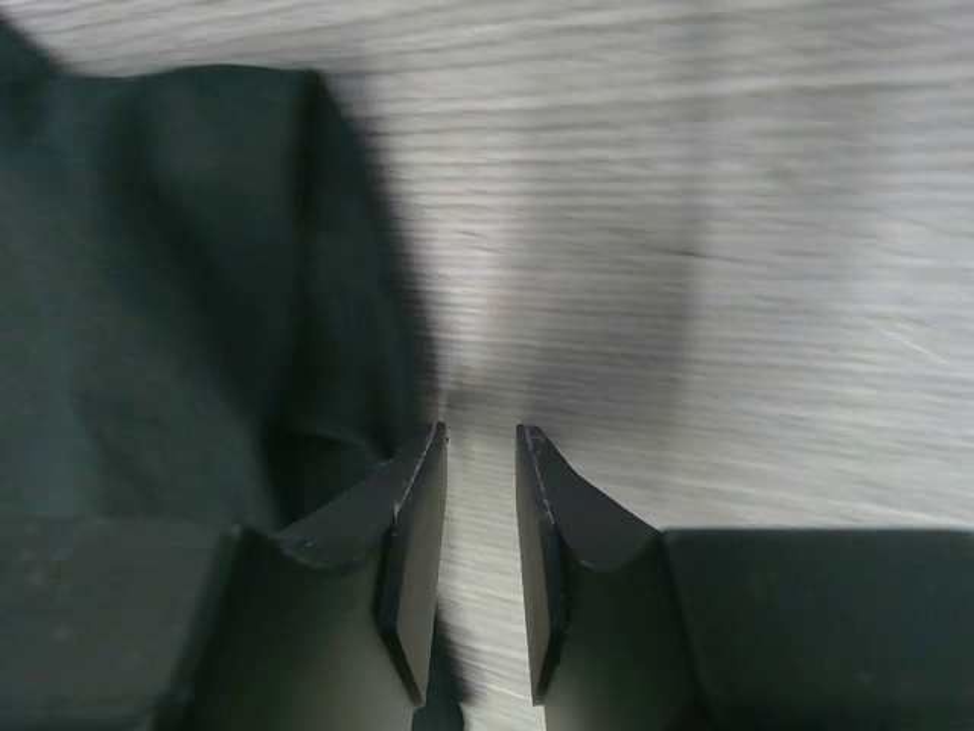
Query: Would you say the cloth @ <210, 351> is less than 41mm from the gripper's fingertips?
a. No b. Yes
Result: a. No
